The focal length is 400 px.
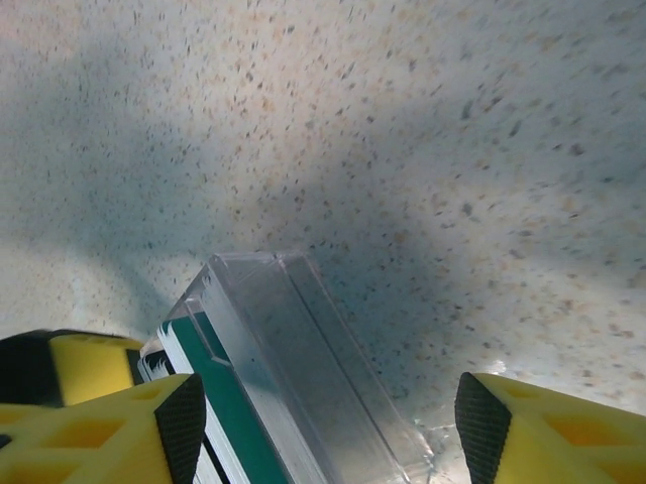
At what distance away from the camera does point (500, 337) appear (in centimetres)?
13.3

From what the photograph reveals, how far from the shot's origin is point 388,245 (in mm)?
151

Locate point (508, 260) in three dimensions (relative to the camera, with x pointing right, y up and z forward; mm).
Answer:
(60, -5, 128)

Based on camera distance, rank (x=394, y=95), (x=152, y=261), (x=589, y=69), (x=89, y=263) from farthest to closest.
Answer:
(x=89, y=263)
(x=152, y=261)
(x=394, y=95)
(x=589, y=69)

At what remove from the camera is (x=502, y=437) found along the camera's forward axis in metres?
0.071

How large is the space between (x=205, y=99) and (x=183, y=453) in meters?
0.163

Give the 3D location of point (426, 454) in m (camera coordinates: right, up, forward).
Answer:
(0.041, -0.083, 0.157)

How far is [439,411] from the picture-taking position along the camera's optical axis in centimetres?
15.1

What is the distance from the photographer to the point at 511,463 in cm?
6.8

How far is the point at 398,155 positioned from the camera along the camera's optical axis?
143mm

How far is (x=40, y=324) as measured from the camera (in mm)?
365

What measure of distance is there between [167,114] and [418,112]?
0.142 m

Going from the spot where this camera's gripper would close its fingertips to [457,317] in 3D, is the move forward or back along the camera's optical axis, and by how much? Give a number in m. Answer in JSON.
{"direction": "forward", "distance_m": 0.047}

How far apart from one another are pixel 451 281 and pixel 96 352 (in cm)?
18.9

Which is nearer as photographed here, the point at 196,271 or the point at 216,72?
the point at 216,72

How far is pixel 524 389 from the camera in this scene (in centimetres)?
7.9

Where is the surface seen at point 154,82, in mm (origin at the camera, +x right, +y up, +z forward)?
(-92, 89, 213)

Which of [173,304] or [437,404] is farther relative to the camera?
[173,304]

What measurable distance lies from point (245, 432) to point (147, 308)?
0.540 feet

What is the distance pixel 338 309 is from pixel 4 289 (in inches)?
16.33

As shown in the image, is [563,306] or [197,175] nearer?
[563,306]

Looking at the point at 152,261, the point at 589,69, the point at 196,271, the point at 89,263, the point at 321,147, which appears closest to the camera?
the point at 589,69

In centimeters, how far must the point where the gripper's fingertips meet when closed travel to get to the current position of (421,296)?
6.6

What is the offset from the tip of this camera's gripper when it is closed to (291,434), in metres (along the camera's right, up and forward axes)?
(-0.011, -0.019, 0.020)

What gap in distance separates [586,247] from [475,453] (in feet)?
0.230

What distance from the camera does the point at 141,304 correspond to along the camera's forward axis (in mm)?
258

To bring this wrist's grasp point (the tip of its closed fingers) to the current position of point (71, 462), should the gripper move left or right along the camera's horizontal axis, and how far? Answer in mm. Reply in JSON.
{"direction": "left", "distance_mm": 39}
